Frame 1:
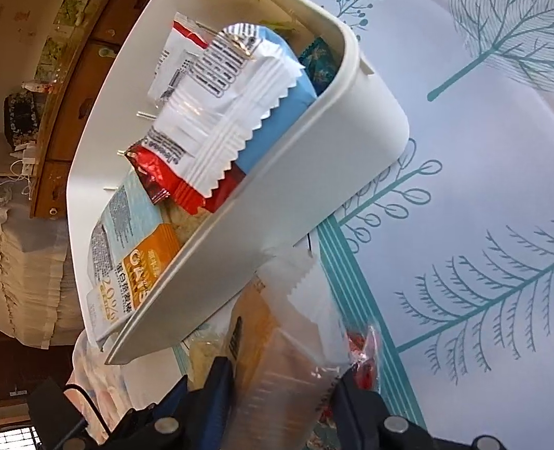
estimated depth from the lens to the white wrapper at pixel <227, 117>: 8.9 centimeters
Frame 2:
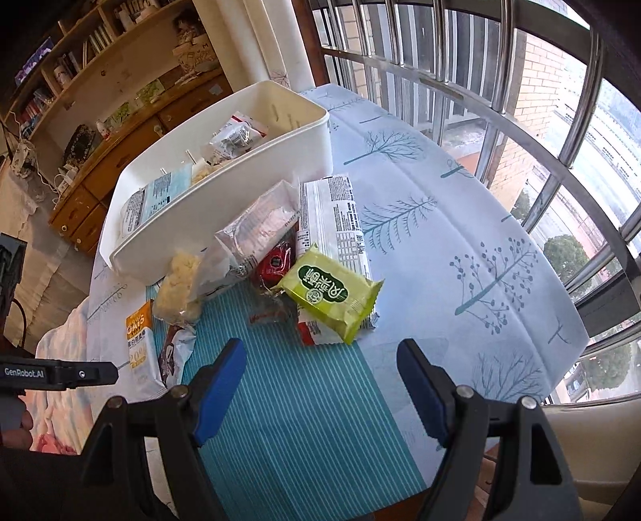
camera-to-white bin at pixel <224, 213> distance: 24.6 centimeters
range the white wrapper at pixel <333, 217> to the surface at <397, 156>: 16.2 centimeters
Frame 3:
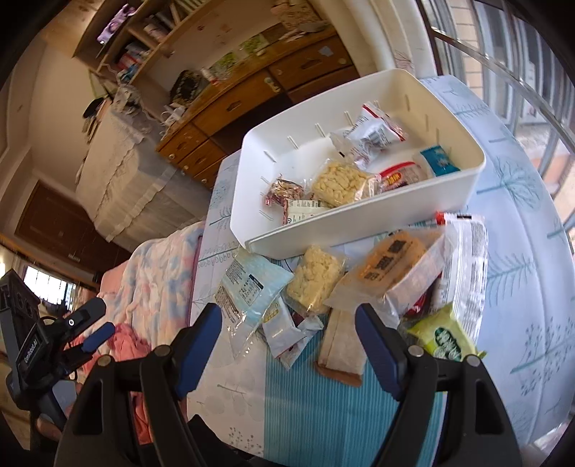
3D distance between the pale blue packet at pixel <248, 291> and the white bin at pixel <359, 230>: 15.7 centimeters
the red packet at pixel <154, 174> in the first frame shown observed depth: 10.1 centimeters
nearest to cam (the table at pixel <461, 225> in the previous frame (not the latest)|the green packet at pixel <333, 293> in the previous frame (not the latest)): the green packet
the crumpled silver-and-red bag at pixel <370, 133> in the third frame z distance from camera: 26.2 centimeters
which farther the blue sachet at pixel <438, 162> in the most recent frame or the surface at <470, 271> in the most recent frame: the blue sachet at pixel <438, 162> in the most recent frame
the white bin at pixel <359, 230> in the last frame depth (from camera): 24.6 centimeters
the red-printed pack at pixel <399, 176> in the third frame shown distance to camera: 25.3 centimeters
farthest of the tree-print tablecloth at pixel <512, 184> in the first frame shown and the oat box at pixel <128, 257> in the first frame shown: the oat box
